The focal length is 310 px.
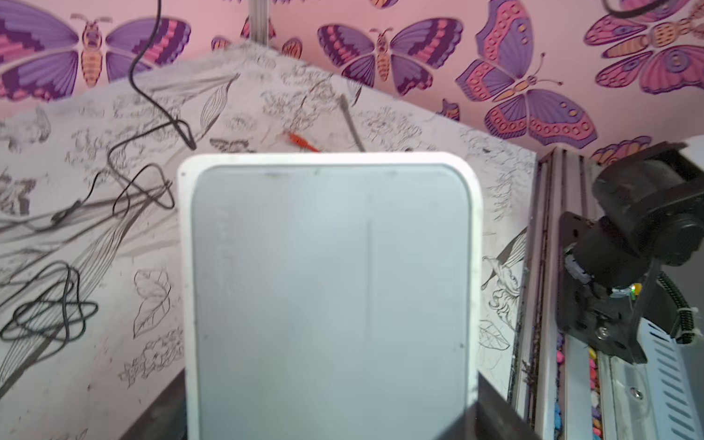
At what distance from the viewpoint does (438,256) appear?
0.255 ft

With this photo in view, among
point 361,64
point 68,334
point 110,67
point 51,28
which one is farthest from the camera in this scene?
point 361,64

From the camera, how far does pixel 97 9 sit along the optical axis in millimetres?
463

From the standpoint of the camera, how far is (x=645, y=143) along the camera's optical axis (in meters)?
0.569

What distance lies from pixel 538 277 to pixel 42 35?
0.753 m

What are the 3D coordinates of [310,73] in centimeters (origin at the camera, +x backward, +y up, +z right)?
(-68.9, 31.3, -9.7)

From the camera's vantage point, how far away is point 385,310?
0.261ft

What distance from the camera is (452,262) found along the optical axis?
0.257 ft

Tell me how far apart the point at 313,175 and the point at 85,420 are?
0.276 meters

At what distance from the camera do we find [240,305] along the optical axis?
7.6 centimetres

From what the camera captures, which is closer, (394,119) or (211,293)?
(211,293)

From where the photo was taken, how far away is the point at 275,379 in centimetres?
8.0

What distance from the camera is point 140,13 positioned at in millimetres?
521

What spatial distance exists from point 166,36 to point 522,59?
68.1 centimetres

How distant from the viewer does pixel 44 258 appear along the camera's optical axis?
0.290 m

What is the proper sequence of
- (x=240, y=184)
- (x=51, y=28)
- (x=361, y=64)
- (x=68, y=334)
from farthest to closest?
1. (x=361, y=64)
2. (x=51, y=28)
3. (x=68, y=334)
4. (x=240, y=184)

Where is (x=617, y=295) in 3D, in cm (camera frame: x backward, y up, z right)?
(-37.6, -7.6, 29.1)

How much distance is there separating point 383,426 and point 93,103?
614mm

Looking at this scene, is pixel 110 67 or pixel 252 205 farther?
pixel 110 67

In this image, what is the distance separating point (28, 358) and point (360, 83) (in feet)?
2.337

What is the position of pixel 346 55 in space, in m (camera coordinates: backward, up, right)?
(-0.724, 0.366, -0.017)

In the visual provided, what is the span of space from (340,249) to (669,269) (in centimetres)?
55.3

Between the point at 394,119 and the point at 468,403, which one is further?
the point at 394,119
